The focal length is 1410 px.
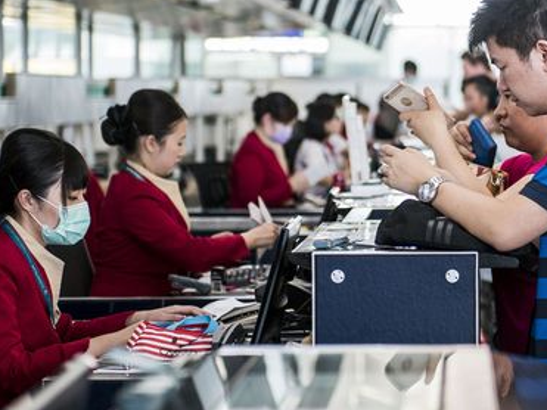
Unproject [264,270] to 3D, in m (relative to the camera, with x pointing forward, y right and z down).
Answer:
(5.85, -0.04, 0.27)

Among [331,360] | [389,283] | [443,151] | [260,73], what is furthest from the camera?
[260,73]

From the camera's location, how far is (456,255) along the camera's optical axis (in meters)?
2.90

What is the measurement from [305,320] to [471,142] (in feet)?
3.55

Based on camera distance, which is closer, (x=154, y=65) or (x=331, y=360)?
(x=331, y=360)

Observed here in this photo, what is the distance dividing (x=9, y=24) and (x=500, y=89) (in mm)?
11042

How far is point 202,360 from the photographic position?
2081 mm

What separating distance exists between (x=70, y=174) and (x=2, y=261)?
0.39 meters

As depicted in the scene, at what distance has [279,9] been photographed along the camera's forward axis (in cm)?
1577

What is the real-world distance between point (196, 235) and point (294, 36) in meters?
21.7

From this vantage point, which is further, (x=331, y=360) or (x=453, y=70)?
(x=453, y=70)

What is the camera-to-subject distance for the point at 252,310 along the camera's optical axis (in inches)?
158

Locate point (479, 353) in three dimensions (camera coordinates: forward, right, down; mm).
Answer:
(2198, 321, 231)

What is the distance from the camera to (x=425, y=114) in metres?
3.47

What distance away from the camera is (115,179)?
5.36 m

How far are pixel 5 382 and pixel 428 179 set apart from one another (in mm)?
1112

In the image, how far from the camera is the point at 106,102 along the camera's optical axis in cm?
1115

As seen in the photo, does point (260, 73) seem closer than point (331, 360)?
No

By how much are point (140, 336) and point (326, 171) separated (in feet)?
20.0

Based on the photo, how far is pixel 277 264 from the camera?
322cm

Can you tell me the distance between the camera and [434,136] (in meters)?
3.47

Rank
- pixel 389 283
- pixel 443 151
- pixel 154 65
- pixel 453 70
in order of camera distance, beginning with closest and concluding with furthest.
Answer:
1. pixel 389 283
2. pixel 443 151
3. pixel 154 65
4. pixel 453 70

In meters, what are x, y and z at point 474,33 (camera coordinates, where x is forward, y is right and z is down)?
(3.06, 0.43, -0.37)
